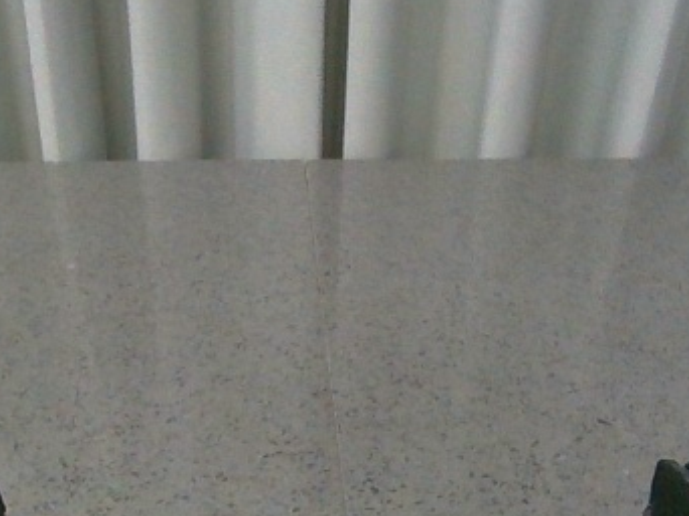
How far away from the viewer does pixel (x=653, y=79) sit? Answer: ~70.7 centimetres
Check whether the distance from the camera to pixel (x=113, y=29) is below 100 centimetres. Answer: Yep
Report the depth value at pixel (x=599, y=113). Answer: ~73.7 centimetres
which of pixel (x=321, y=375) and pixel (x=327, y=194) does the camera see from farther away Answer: Pixel (x=327, y=194)
